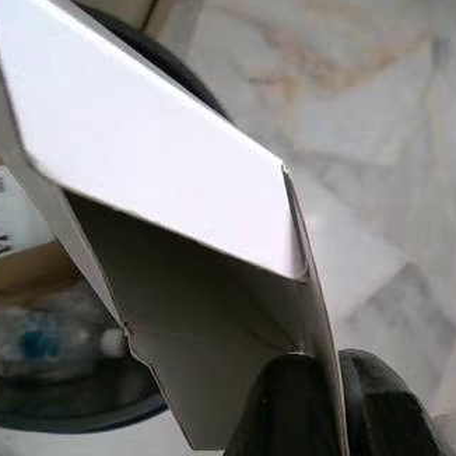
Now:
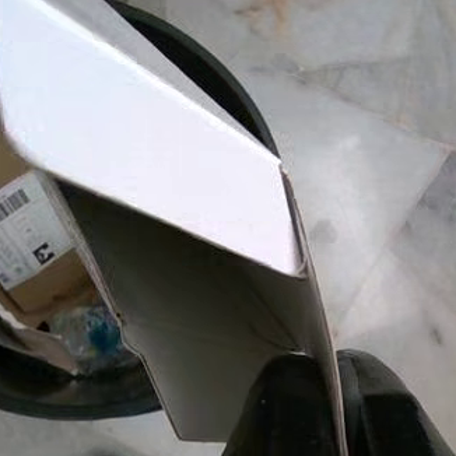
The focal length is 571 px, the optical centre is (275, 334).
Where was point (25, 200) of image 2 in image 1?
[1, 189]
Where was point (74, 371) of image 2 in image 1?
out of view
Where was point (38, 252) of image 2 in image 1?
out of view
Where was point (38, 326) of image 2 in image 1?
out of view
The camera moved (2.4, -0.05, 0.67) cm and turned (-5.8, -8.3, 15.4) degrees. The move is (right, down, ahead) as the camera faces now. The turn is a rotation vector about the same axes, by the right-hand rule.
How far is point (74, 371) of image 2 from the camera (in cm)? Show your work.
In image 1: out of view, so can't triangulate
Depth by eye ≈ 50.0 cm
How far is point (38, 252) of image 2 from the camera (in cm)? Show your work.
In image 1: out of view, so can't triangulate
Depth by eye ≈ 48.5 cm
